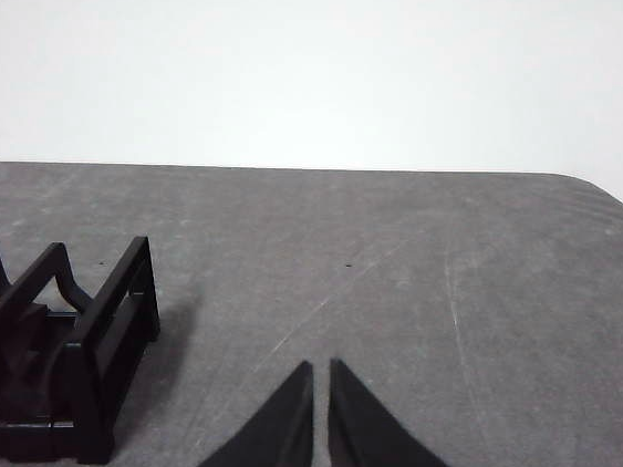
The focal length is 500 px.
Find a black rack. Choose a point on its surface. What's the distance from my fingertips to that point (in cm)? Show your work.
Where the fingertips would meet: at (323, 377), depth ≈ 12.3 cm
Black rack: at (43, 375), depth ≈ 30.7 cm
Forward = object depth − fingertip depth = 30.7 − 12.3 = 18.4 cm
Right of the fingertips ≈ -17.0 cm
Down from the fingertips ≈ 4.3 cm
Straight-line distance = √(forward² + right² + down²) = √(18.4² + (-17.0)² + 4.3²) = 25.4 cm
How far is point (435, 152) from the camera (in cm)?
70.8
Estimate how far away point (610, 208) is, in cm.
63.1
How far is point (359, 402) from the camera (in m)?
0.097
